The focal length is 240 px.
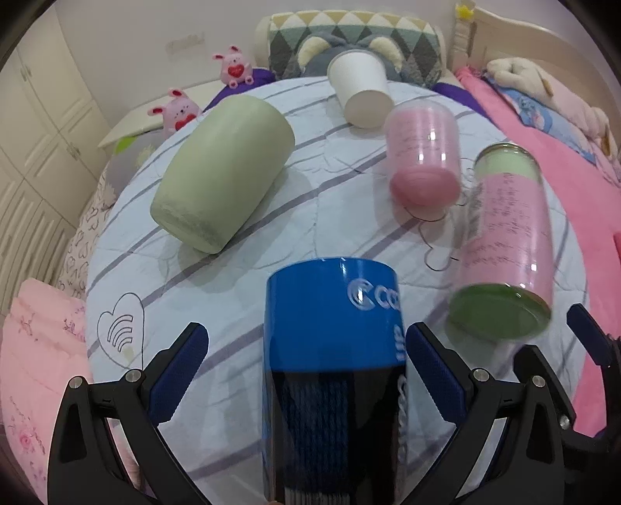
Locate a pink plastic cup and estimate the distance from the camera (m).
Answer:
(423, 155), 0.130 m

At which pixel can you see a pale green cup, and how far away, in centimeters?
(225, 175), 13.2 centimeters

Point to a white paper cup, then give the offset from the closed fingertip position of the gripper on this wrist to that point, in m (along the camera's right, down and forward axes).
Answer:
(361, 89), offset (0.052, -0.190, 0.050)

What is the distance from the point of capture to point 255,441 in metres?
0.10

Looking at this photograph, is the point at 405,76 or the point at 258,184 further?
the point at 405,76

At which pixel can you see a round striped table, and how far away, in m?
[310,217], 0.171 m

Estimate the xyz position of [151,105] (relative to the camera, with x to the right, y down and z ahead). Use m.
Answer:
(-0.911, -0.889, 0.986)

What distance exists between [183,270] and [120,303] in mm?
68

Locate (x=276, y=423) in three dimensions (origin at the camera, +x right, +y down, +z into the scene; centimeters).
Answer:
(-1.0, 5.9, 6.9)

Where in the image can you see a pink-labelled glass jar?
(504, 252)

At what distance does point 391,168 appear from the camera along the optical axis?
0.481ft

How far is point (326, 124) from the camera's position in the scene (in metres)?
0.23

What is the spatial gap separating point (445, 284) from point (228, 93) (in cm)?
77.2

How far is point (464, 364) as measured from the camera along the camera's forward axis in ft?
0.23

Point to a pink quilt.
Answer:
[35, 349]

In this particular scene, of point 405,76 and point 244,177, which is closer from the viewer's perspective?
point 244,177

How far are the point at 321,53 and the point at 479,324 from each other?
33.15 inches

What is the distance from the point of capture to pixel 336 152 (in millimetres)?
203

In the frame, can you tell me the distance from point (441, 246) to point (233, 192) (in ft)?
0.47

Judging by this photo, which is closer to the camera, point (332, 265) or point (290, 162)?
point (332, 265)

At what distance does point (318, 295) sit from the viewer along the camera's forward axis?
0.08 meters

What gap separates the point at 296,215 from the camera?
0.566 feet

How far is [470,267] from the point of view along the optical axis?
9.9 cm
